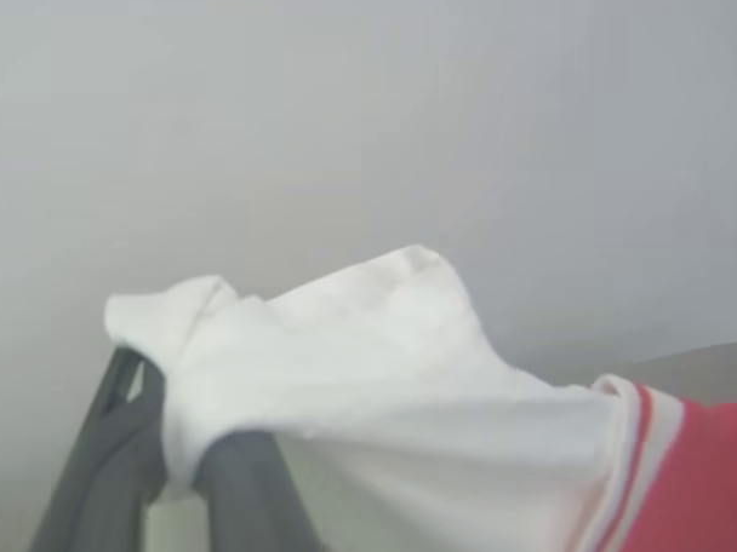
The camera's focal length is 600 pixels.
From this vantage point, how far off is the spot at 60,173? Roughly is fine. Answer: Approximately 443 millimetres.
Work out how far the spot at 427,23 is from the camera's viewpoint. Roughly is fine. Answer: Approximately 522 millimetres.
If I drew a straight line from the spot at 60,173 to the spot at 594,171, how long would it be? Roughly is fine. Answer: Approximately 526 millimetres.
From where this photo was taken, how far away is the spot at 542,289? Roughly is fine. Answer: Approximately 740 millimetres.
I need to know if the spot at 537,356 is closer than 300 millimetres to the camera. Reply YES or NO. Answer: NO.
How far does the camera sit from the spot at 594,171? Roughly is fine. Answer: Approximately 681 millimetres.
Which one is closer up, the spot at 0,51 or the spot at 56,293? Answer: The spot at 0,51.
